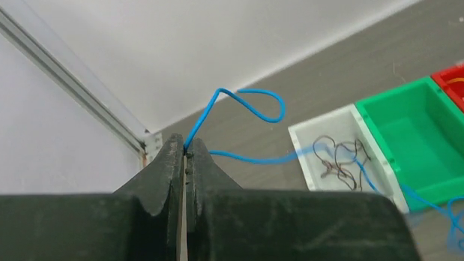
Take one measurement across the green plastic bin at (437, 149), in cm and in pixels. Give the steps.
True span: about 17.9 cm
Edges: (402, 86), (462, 195)
Apparent span = sqrt((462 - 402)^2 + (195 - 86)^2) = 124 px
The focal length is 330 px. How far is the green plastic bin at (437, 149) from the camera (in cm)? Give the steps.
Distance = focal length * true span / apparent span = 330 * 17.9 / 124 = 47.6 cm
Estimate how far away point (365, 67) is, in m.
0.69
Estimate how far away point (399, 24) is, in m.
0.71
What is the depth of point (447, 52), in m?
0.62
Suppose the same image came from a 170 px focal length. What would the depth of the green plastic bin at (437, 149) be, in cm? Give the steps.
Distance = focal length * true span / apparent span = 170 * 17.9 / 124 = 24.5 cm
